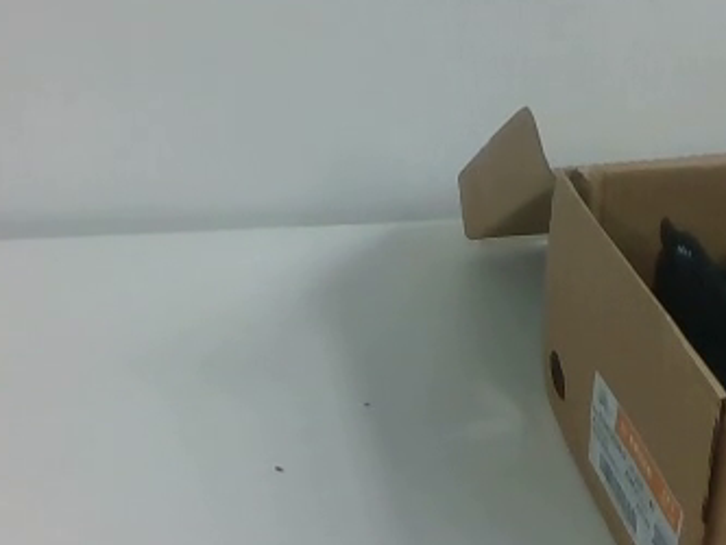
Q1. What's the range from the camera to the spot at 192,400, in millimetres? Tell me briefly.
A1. The range from the camera to the spot at 192,400 is 696 mm.

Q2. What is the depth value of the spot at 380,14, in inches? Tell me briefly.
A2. In this image, the depth of the spot at 380,14 is roughly 33.0 in.

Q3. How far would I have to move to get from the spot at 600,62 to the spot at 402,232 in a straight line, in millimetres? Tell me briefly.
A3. Between the spot at 600,62 and the spot at 402,232, the distance is 169 mm.

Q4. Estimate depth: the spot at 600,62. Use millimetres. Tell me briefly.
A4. The spot at 600,62 is at a depth of 870 mm.

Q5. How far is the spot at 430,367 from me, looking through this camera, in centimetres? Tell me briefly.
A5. Looking through the camera, the spot at 430,367 is about 72.5 cm away.

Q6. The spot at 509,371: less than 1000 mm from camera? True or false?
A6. True.

